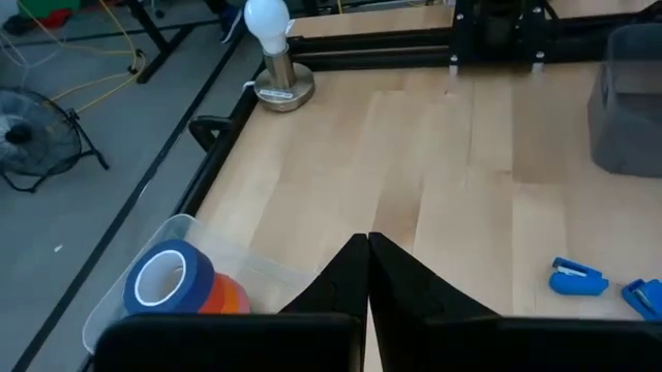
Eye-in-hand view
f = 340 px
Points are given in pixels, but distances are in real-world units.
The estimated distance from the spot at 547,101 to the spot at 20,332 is 2068 mm.
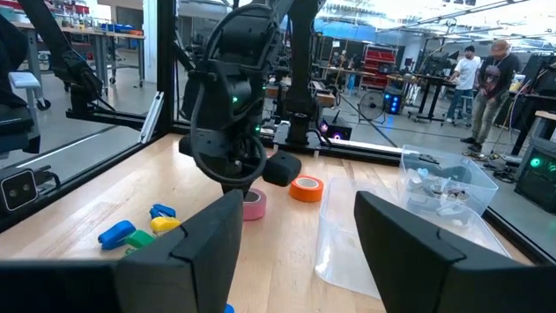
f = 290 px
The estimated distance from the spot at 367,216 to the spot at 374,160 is 704 mm.
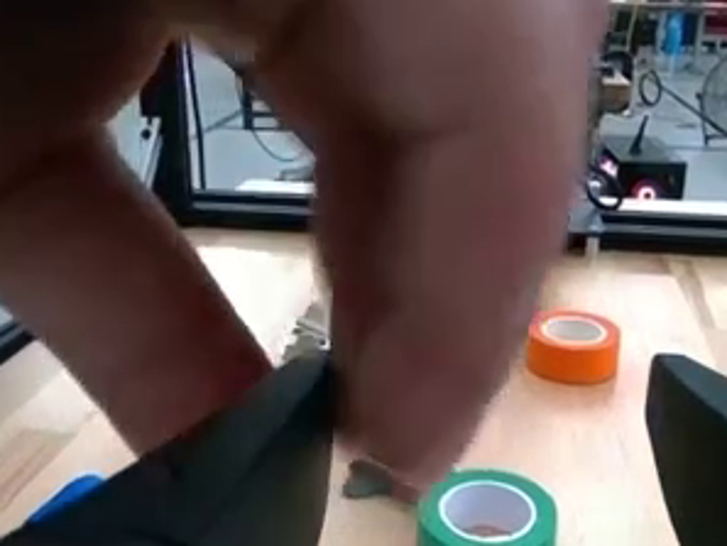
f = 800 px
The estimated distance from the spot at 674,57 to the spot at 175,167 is 4069 mm.
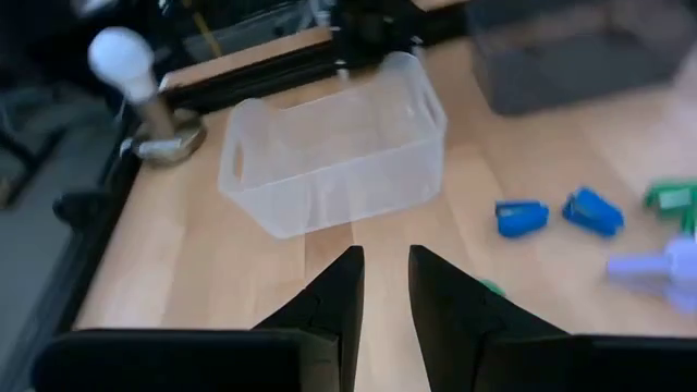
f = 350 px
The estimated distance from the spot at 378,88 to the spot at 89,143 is 2656 mm.
